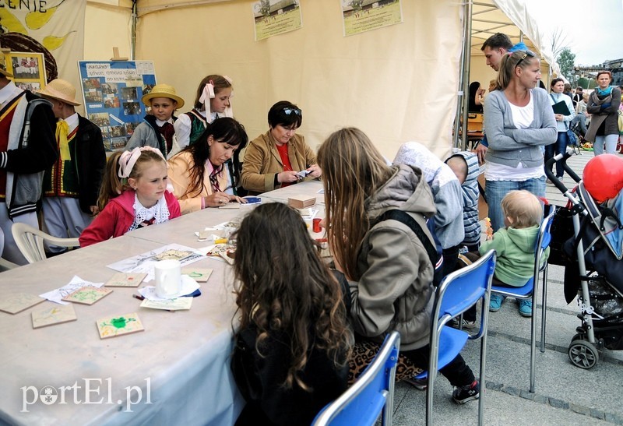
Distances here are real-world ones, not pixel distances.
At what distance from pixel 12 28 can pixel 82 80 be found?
2.30 ft

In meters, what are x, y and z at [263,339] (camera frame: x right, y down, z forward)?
(-0.12, 0.32, 1.14)

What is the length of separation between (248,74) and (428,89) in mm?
1971

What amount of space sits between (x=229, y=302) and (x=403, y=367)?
0.68 m

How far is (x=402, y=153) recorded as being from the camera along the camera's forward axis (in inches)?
88.8

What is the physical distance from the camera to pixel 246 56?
4645mm

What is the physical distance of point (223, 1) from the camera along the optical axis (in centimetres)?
462

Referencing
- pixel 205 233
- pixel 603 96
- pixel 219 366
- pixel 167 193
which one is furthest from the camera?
pixel 603 96

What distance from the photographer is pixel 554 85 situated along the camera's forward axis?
8.26 metres

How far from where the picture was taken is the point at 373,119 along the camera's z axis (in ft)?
13.0

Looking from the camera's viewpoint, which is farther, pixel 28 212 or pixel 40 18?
pixel 40 18

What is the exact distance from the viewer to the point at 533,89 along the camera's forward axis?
295 centimetres

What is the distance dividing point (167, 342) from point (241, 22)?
4.08m

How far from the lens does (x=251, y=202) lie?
2.89 m

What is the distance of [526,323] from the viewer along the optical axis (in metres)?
2.93

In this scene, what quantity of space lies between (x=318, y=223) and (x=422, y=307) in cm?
88

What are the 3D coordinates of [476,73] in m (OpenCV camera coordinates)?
(4.48, -3.77, 12.24)

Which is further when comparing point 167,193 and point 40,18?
point 40,18

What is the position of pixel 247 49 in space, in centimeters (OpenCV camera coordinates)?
(-66, -167, 462)

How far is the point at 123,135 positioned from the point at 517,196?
4040mm

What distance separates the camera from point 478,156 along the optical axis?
10.9ft

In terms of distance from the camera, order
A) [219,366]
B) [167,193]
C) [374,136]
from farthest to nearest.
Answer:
1. [374,136]
2. [167,193]
3. [219,366]
